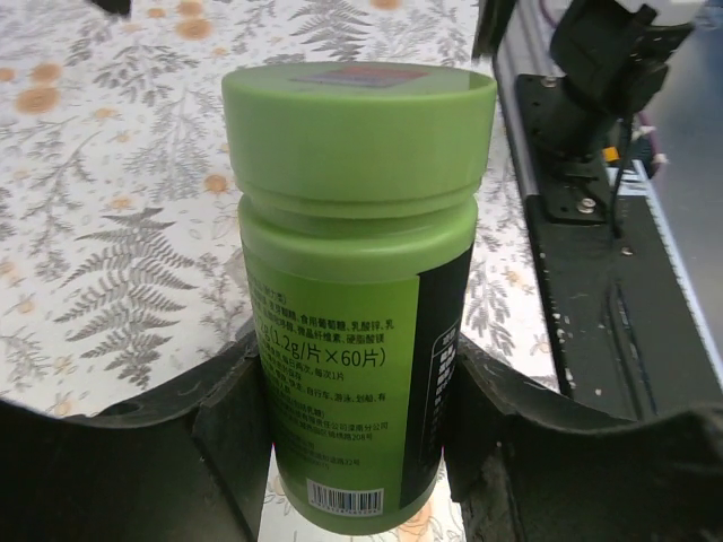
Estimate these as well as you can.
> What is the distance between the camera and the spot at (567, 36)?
35 cm
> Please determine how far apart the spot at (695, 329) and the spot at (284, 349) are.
39 cm
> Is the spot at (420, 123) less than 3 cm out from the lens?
no
